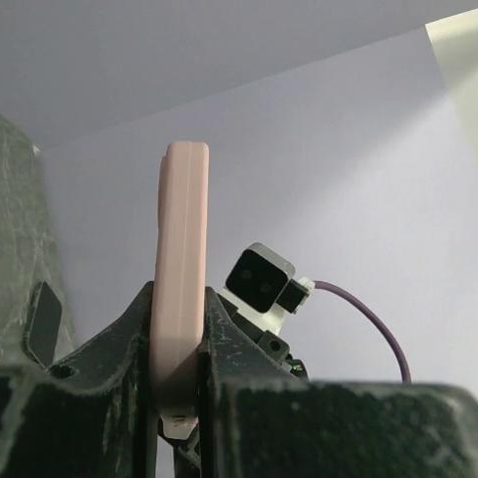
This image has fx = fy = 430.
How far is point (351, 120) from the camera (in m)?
0.897
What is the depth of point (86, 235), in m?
0.907
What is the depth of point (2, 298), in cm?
59.7
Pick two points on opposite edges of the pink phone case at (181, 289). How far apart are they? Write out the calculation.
Physical size: about 1.1 cm
Edges: (154, 288), (203, 291)
Size in pixels = sqrt((203 - 154)^2 + (291 - 288)^2) = 49 px
